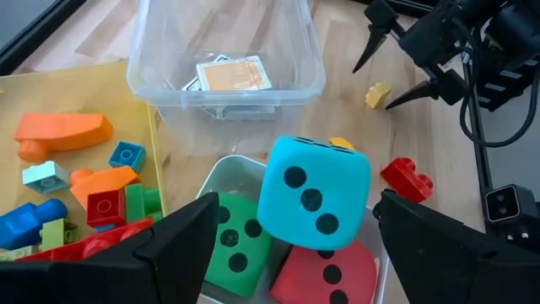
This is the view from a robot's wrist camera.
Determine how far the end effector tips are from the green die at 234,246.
~162 mm.
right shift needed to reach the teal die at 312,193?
Yes.
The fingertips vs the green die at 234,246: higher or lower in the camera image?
Higher.
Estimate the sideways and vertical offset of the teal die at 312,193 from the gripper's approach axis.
Right: 20 mm, down: 45 mm.
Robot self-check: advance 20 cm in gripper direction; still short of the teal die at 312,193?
No.
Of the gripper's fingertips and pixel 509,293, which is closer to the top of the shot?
The gripper's fingertips.
